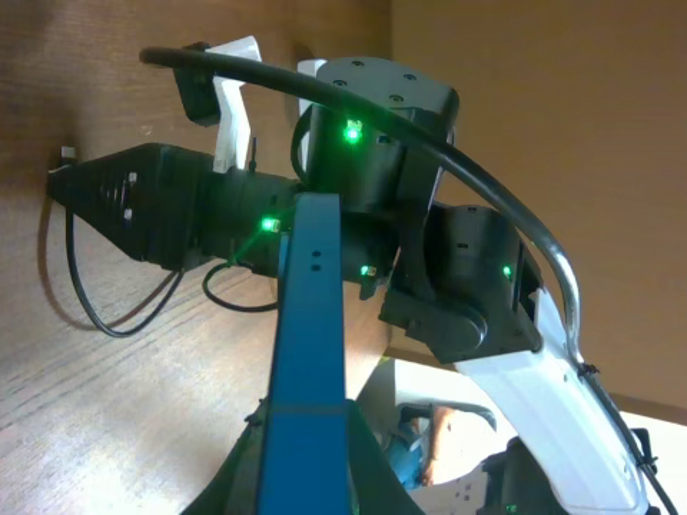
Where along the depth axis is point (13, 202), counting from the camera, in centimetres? Depth: 26.6 centimetres.
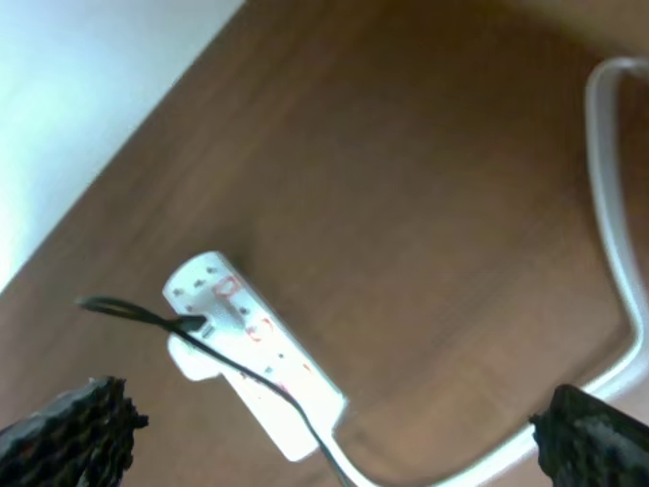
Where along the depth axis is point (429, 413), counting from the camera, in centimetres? Depth: 36.0 centimetres.
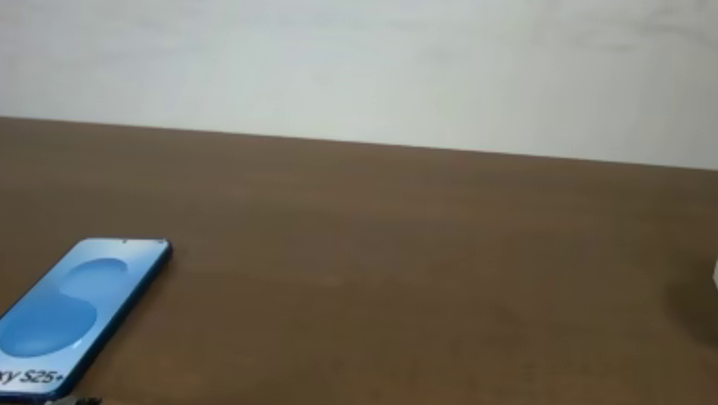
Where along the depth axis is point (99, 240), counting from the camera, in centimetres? Depth: 47.1 centimetres.
